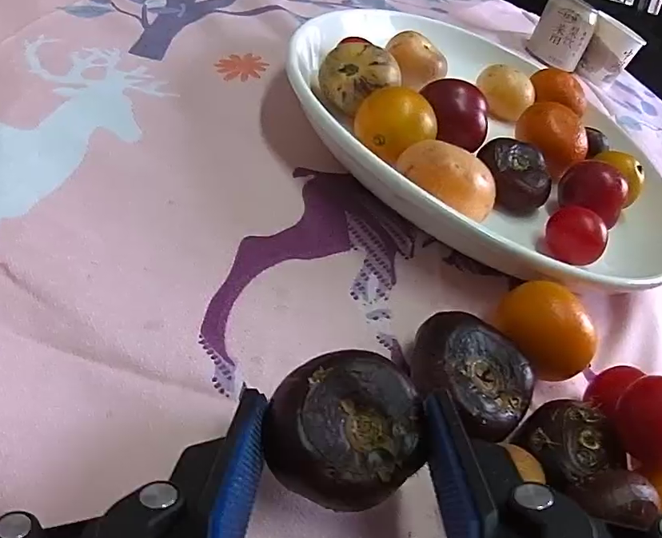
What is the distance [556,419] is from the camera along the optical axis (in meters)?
0.141

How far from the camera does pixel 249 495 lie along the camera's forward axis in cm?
9.8

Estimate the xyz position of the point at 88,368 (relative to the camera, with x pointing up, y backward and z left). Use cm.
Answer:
(-2.9, -13.0, 7.2)

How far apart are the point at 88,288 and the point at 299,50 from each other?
159mm

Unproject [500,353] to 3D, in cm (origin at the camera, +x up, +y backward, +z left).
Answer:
(-2.7, -15.1, -5.5)

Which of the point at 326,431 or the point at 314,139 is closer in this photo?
the point at 326,431

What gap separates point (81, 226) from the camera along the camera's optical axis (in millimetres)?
163

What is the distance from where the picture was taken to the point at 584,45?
477 millimetres

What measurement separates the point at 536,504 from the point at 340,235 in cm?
14.0

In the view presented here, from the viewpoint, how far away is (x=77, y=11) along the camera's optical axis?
0.289 metres

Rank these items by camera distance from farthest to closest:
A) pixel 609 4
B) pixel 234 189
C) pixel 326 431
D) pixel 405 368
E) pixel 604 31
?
pixel 609 4
pixel 604 31
pixel 234 189
pixel 405 368
pixel 326 431

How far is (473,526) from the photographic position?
7.2 cm

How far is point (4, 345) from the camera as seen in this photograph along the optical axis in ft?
0.405

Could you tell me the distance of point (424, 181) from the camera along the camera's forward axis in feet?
0.599

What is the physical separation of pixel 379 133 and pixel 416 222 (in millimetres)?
45

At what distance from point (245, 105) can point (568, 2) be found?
432 millimetres

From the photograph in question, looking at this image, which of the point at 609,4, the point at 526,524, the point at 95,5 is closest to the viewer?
the point at 526,524

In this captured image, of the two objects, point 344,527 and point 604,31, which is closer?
point 344,527

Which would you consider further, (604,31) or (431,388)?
(604,31)

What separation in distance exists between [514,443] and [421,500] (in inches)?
1.41

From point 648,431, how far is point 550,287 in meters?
0.063

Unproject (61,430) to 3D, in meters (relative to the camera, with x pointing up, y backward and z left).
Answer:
(-0.043, -0.114, 0.073)

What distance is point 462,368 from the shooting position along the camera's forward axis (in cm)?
14.5
